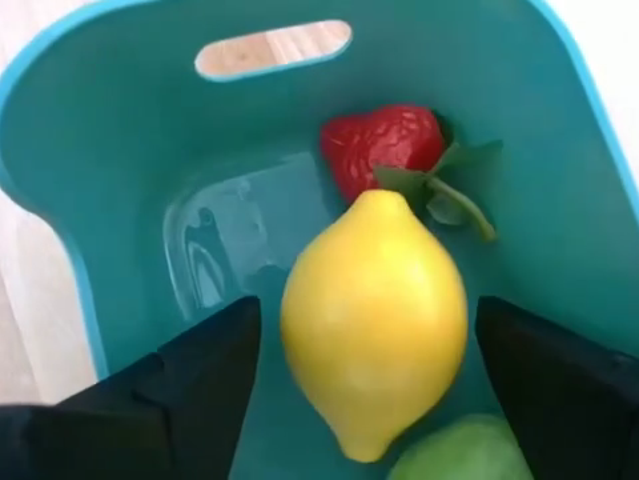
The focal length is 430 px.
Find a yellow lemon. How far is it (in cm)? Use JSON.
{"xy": [373, 320], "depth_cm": 8.5}
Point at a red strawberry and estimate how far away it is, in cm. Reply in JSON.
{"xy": [385, 144], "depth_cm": 10.8}
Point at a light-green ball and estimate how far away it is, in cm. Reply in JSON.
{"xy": [463, 452], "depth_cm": 9.1}
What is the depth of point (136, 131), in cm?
9.7
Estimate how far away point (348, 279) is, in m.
0.09
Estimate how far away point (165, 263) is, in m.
0.12
